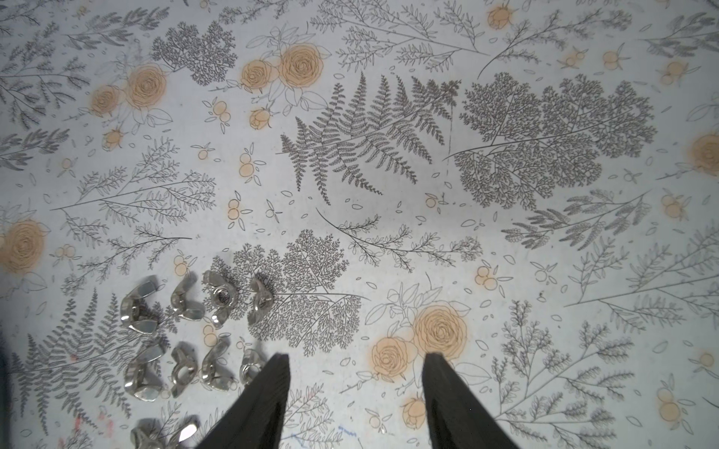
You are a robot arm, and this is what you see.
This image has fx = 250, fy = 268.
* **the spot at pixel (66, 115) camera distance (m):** 0.23
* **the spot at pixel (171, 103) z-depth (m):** 0.23
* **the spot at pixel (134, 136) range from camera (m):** 0.23
